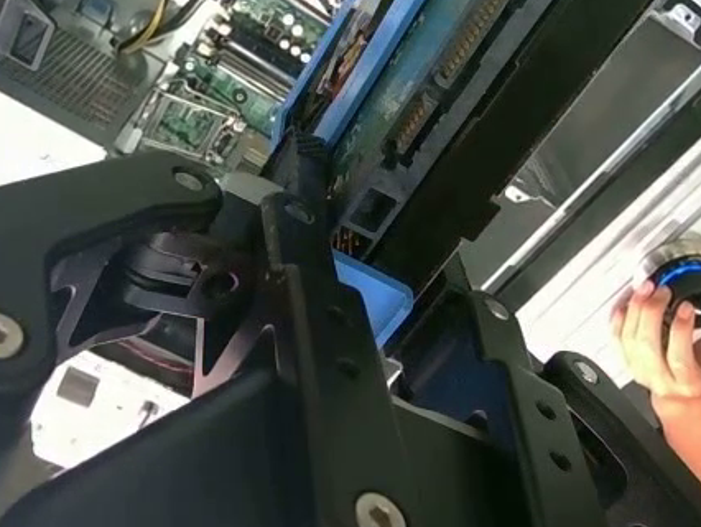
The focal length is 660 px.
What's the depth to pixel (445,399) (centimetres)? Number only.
11.6
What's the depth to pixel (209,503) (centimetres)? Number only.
6.6
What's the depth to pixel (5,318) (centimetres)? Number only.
6.8
